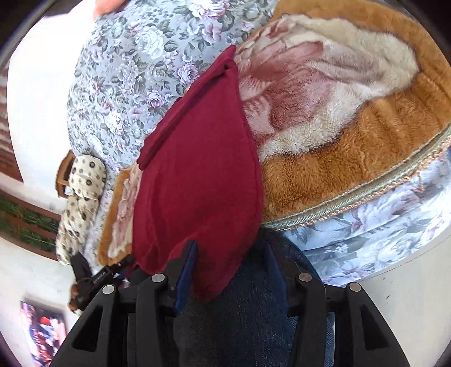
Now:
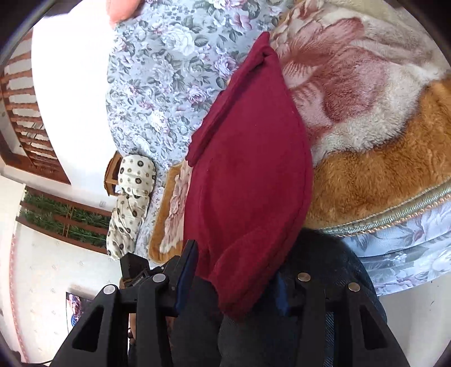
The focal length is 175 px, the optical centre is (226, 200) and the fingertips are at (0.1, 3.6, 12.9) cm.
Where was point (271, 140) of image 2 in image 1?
[218, 146]
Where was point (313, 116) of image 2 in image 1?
[260, 125]
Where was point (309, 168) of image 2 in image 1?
[258, 171]
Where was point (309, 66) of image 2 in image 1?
[264, 81]
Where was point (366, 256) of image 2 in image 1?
[308, 249]
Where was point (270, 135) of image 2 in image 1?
[218, 141]
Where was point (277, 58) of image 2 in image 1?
[237, 71]
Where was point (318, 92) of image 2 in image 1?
[267, 105]
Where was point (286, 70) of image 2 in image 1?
[243, 83]
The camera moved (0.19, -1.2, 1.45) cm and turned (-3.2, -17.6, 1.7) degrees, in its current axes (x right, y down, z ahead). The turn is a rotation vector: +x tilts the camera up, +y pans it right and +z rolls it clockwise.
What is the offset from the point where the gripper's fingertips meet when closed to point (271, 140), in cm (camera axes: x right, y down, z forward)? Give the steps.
In image 1: (218, 146)
Lens distortion: small
Corrected for the turn = (218, 146) rotated by (3.2, 17.6, -1.7) degrees = (271, 132)
Parallax in y = 132 - 140 = -8 px, too small to triangulate
Estimated depth ≈ 15.7 cm
Right of the camera ≈ 4.2 cm
Down from the camera ≈ -5.7 cm
From the fingertips = (right, down, depth) - fingertips = (4.2, -5.7, 15.7) - (0.1, 3.6, 12.9) = (4.1, -9.3, 2.8) cm
Would the fingertips close on that exact spot? no
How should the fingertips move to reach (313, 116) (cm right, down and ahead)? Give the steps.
In image 1: (260, 125)
Lens distortion: too large to triangulate
Estimated depth ≈ 12.2 cm
Right of the camera ≈ 7.4 cm
Down from the camera ≈ -7.1 cm
From the fingertips = (right, down, depth) - fingertips = (7.4, -7.1, 12.2) - (0.1, 3.6, 12.9) = (7.3, -10.7, -0.7) cm
Would the fingertips close on that exact spot? no
